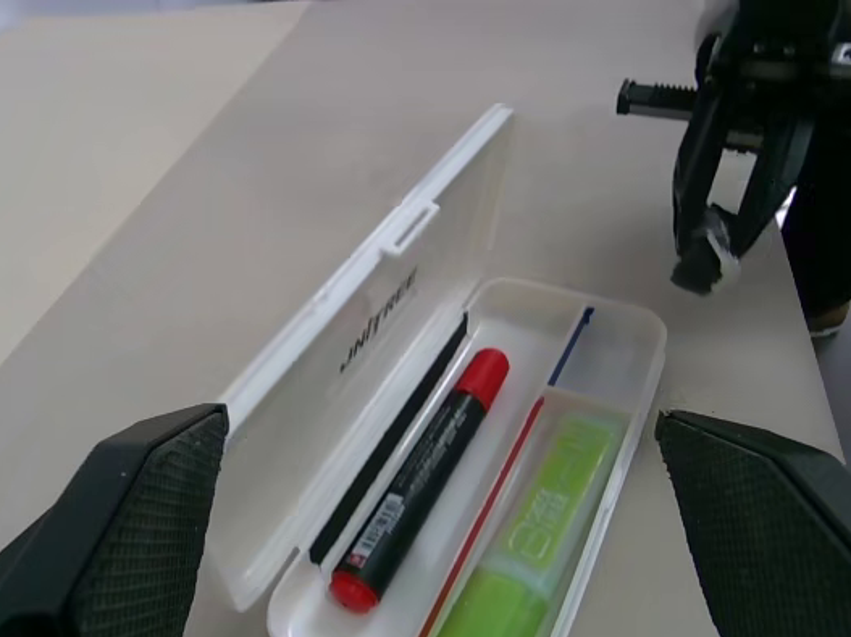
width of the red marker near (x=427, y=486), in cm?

1.6 centimetres

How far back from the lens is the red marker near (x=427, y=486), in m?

0.229 metres

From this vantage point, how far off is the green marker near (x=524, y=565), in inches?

8.2 inches

